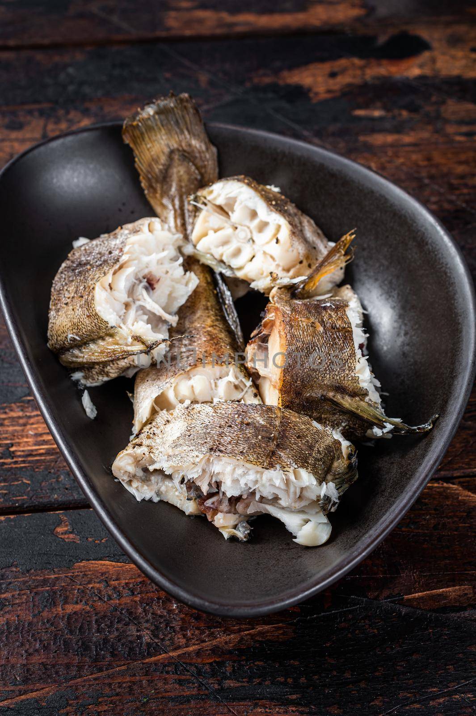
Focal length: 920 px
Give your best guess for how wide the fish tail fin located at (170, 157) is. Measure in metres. 0.035 m
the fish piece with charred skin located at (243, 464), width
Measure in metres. 0.046 m
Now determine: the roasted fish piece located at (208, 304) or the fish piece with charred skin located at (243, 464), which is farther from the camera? the roasted fish piece
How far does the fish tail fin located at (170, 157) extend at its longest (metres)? 0.062 m
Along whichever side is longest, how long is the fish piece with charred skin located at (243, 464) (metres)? 0.081 m
